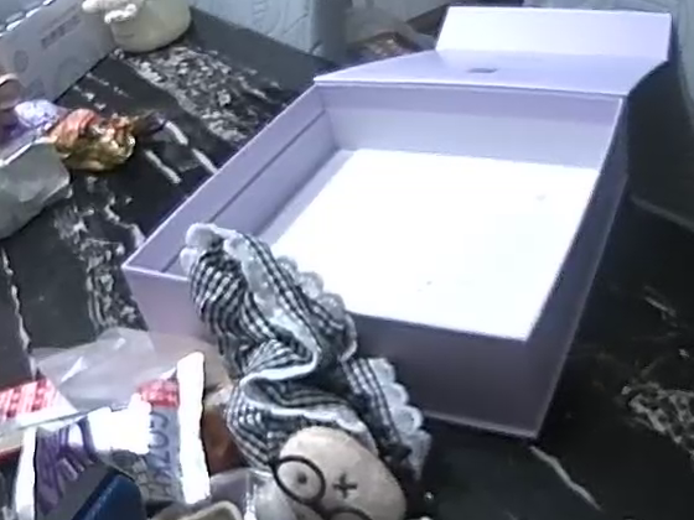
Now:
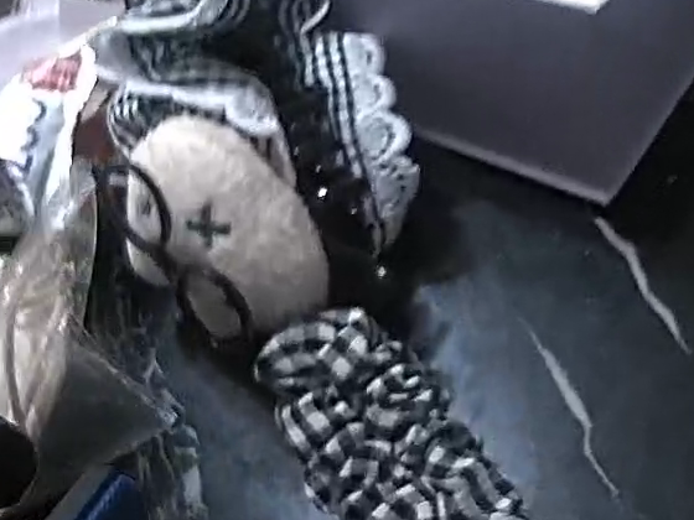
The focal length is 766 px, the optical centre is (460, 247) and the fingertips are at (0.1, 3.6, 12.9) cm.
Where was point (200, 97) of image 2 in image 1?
[318, 414]
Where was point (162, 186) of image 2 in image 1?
[320, 467]
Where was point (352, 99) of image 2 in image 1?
[385, 400]
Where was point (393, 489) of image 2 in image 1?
out of view
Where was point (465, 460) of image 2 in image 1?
out of view
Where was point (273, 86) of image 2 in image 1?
[346, 399]
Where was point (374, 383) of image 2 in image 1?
out of view
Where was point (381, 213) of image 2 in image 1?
[413, 464]
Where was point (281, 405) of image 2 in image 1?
out of view
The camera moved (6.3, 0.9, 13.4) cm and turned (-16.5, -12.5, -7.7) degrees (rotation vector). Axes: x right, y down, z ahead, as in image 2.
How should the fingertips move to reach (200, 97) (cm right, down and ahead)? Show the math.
Same point in image 1: (318, 414)
Lens distortion: noticeable, but triangulation still works here
Corrected for the turn = (318, 414) rotated by (16.5, 12.5, 7.7) degrees = (483, 181)
Parallax in x = 483 - 200 = 283 px
Pixels from centre = 483 - 460 = 23 px
Depth = (focal length * move right - pixels from centre * move ahead) / parallax = (766 * 6.3 - 23 * 13.4) / 283 = (4825.8 - 308.2) / 283 = 4517.6 / 283 = 16.0 cm
Right of the camera ~ -5.8 cm
Down from the camera ~ -3.3 cm
Offset = (right, down, depth) - fingertips = (-5.8, -3.3, 16.0) - (0.1, 3.6, 12.9) = (-5.9, -6.9, 3.1) cm
Between the fingers? no
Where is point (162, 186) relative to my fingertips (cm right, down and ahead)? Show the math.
Same point in image 1: (320, 467)
Lens distortion: noticeable, but triangulation still works here
Corrected for the turn = (320, 467) rotated by (16.5, 12.5, 7.7) degrees = (479, 230)
Parallax in x = 479 - 162 = 317 px
Pixels from centre = 479 - 460 = 19 px
Depth = (focal length * move right - pixels from centre * move ahead) / parallax = (766 * 6.3 - 19 * 13.4) / 317 = (4825.8 - 254.6) / 317 = 4571.2 / 317 = 14.4 cm
Right of the camera ~ -5.9 cm
Down from the camera ~ -1.2 cm
Offset = (right, down, depth) - fingertips = (-5.9, -1.2, 14.4) - (0.1, 3.6, 12.9) = (-6.0, -4.8, 1.5) cm
Between the fingers? no
